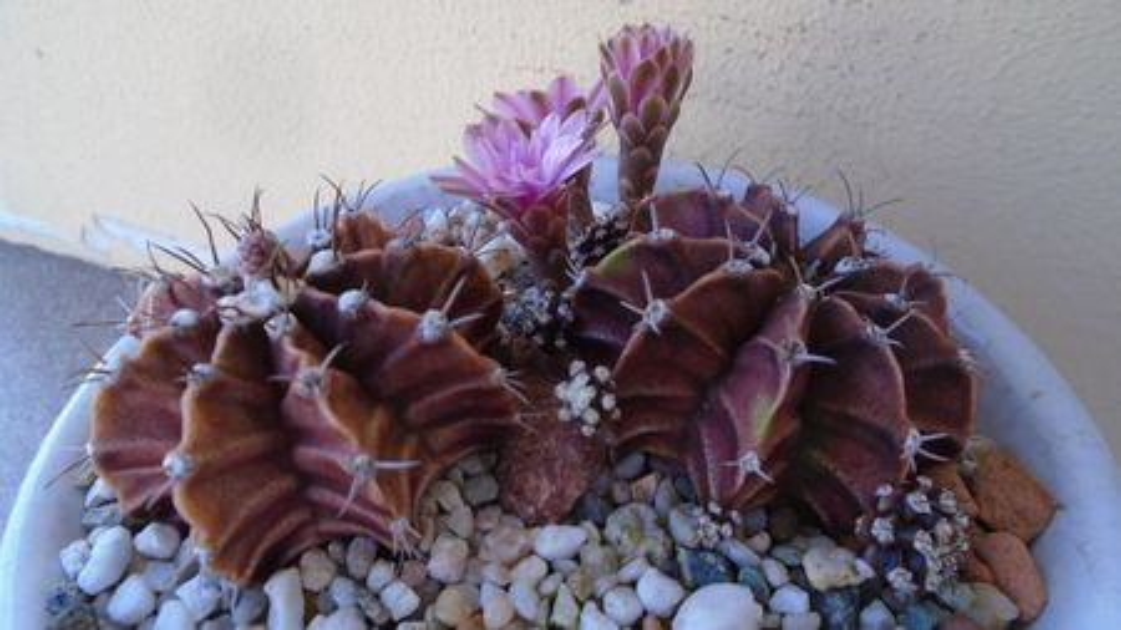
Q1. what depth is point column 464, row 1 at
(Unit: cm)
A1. It's roughly 43.3 cm from the lens.

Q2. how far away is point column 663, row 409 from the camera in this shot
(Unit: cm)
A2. About 31.9 cm.

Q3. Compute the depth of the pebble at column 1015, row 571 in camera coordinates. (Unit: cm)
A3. About 32.5 cm.

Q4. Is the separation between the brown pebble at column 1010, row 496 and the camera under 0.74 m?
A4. yes

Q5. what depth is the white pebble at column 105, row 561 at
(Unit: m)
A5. Roughly 0.320 m from the viewpoint.

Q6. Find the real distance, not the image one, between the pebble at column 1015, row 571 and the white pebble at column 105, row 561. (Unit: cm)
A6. 16.5 cm or so.

